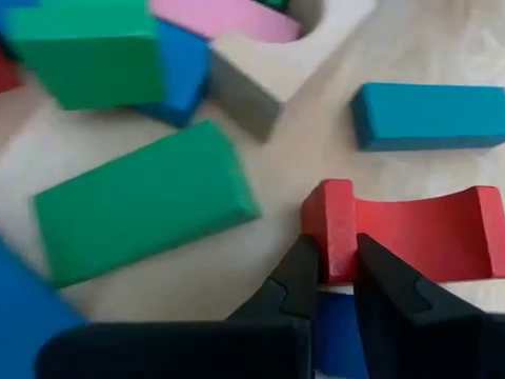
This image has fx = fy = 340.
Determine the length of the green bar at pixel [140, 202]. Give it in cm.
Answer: 6.0 cm
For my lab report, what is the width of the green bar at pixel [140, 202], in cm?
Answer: 3.1 cm
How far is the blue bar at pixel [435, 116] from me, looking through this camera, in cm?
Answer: 13.7 cm
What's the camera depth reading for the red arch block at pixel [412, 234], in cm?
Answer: 11.9 cm
